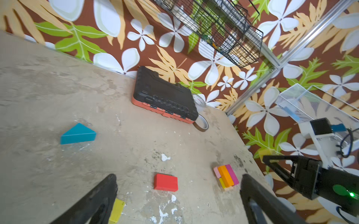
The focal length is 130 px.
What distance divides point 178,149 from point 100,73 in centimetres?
36.7

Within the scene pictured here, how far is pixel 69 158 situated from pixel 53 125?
82mm

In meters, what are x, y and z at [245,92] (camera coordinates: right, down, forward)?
(0.446, -0.115, 0.835)

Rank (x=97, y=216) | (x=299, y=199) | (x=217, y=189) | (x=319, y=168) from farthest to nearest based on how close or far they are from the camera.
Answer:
(x=299, y=199) > (x=217, y=189) > (x=319, y=168) > (x=97, y=216)

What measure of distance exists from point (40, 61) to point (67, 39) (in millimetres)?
119

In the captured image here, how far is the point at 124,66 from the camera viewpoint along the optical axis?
52.7 cm

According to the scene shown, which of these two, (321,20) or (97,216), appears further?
(321,20)

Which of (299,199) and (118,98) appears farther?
(299,199)

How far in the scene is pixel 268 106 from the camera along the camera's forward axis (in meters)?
0.733

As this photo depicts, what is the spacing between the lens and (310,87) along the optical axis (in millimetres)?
592

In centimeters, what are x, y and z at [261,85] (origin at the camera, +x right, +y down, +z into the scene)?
(51.6, -14.7, 78.3)

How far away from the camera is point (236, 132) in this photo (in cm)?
76.0

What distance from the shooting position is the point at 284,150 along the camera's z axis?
63.0 centimetres

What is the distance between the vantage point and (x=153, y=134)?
15.76 inches

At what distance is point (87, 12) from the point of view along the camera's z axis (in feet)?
1.269

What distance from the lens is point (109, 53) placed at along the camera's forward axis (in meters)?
0.481

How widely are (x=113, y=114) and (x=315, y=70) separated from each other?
0.882 meters
